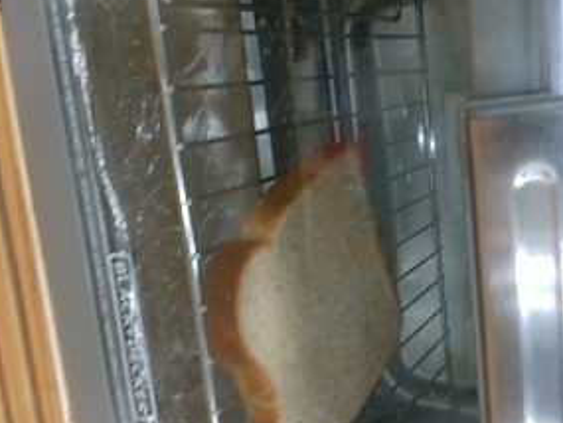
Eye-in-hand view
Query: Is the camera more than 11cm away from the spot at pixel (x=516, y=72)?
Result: yes
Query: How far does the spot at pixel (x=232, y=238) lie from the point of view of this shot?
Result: Roughly 22.8cm.
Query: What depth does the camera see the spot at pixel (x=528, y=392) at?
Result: Roughly 11.8cm.
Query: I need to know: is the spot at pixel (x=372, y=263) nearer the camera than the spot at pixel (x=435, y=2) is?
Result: yes
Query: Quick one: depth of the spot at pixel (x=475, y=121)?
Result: It's about 11.0cm away.
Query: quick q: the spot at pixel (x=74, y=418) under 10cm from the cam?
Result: no
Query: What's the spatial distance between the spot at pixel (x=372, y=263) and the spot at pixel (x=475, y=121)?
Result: Somewhere around 16.2cm.
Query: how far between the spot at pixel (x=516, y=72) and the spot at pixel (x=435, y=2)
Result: ~21.8cm
